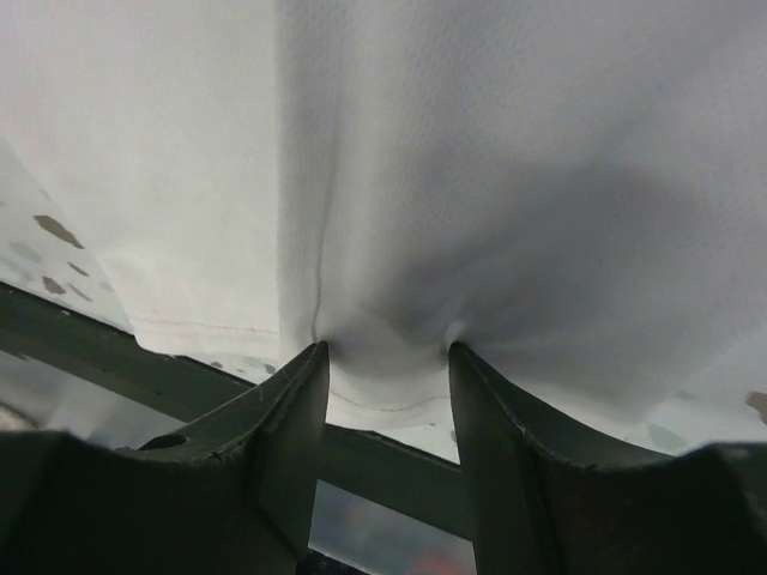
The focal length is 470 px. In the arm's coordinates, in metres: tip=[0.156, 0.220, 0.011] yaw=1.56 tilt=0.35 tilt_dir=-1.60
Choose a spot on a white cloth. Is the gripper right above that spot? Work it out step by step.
White cloth: at (525, 180)
Spot straight below the gripper: (390, 346)
Gap right in the picture ~ 0.027 m
Gap up in the picture ~ 0.067 m
Picture right, in the arm's axes = (cos(yaw), sin(yaw)) = (cos(1.56), sin(1.56)) = (0.011, 1.000)
Picture up, in the arm's axes = (-sin(yaw), cos(yaw)) = (-1.000, 0.011)
Move = gap right * picture right + gap up * picture up = 0.027 * (0.011, 1.000) + 0.067 * (-1.000, 0.011) = (-0.067, 0.028) m
Goal = tip + move = (0.156, 0.220) + (-0.067, 0.028) = (0.089, 0.248) m
Length of the move = sqrt((-0.067)**2 + 0.028**2) = 0.073 m
Lined up (within 0.02 m)? 0.073 >= 0.02, so no
